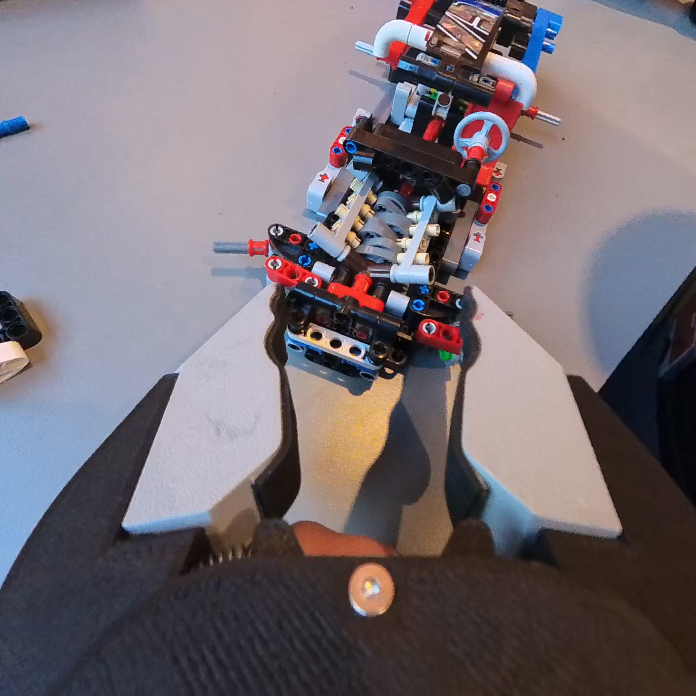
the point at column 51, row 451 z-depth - 5.7 inches
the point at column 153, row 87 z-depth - 8.5 inches
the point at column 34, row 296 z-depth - 6.5 inches
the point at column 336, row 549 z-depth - 5.3 inches
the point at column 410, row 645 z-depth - 1.9 inches
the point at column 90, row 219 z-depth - 7.1 inches
